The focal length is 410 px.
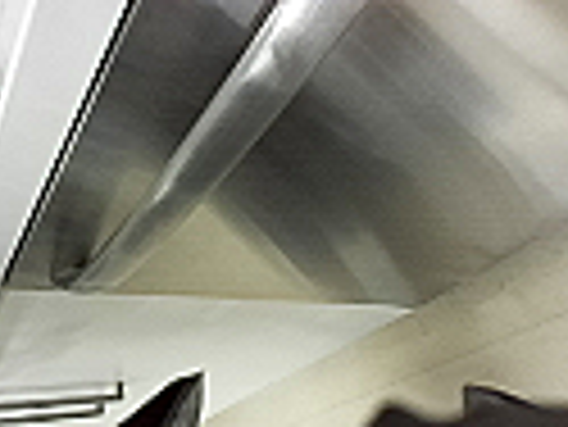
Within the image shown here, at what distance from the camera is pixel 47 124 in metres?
0.23

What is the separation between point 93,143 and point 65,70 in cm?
5.6

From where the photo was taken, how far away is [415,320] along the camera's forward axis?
0.92 metres

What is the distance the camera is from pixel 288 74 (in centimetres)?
20.3

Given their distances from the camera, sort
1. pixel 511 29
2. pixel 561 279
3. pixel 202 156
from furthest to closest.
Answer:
pixel 561 279
pixel 511 29
pixel 202 156

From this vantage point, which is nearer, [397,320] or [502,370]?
[502,370]

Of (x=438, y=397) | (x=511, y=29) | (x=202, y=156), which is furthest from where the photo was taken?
(x=438, y=397)

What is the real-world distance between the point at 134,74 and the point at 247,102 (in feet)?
0.22

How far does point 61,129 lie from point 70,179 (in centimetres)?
5.0

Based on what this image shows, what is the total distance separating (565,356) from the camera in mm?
710

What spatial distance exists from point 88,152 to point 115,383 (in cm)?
64.5

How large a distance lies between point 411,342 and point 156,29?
87.1 cm

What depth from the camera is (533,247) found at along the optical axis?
2.537 ft

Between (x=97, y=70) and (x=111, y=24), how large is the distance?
0.03 meters

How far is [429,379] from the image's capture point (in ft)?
2.84

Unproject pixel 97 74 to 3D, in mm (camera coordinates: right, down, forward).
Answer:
(-102, -76, 222)

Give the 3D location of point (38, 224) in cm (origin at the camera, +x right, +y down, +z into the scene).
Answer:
(-18.4, 0.9, 30.4)

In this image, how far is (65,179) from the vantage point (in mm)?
276

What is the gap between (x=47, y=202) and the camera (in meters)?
0.29

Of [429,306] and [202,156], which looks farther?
[429,306]

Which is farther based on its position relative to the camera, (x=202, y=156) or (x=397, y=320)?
(x=397, y=320)

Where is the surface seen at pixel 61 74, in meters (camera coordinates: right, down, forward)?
(-0.116, -0.072, 0.211)

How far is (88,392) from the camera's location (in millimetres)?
763
